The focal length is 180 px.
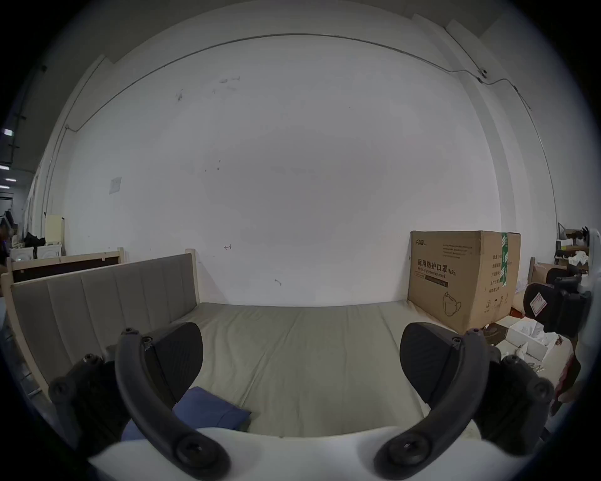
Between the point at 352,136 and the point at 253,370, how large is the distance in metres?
1.432

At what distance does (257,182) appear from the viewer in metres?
1.094

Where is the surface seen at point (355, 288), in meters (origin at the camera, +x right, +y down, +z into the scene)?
(0.364, 0.311, 1.121)

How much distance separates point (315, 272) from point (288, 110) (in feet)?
3.862

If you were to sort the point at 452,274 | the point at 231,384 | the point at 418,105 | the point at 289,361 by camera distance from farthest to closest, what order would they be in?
the point at 418,105 > the point at 452,274 > the point at 289,361 > the point at 231,384

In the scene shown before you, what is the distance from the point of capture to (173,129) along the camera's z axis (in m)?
1.054

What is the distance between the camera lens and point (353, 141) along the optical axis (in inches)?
42.96

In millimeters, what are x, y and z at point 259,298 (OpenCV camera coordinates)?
(-269, 377, 1117)

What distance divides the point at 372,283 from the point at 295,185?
828 millimetres

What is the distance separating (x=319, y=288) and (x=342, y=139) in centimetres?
102.9

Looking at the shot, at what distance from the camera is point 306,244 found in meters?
1.113

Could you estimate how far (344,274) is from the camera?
44.07 inches

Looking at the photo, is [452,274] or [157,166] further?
[157,166]

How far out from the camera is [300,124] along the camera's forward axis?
108.4cm

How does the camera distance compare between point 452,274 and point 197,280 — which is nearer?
point 452,274

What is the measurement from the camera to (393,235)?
111.6cm

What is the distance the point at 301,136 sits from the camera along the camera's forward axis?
1088 mm

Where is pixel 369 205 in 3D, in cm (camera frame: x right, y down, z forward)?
(45.5, -23.5, 110.9)

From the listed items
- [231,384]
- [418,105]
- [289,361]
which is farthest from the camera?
[418,105]

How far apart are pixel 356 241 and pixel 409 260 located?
17.16 inches

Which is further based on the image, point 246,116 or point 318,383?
point 246,116

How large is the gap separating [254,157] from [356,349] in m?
1.230

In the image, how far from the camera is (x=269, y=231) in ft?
3.633
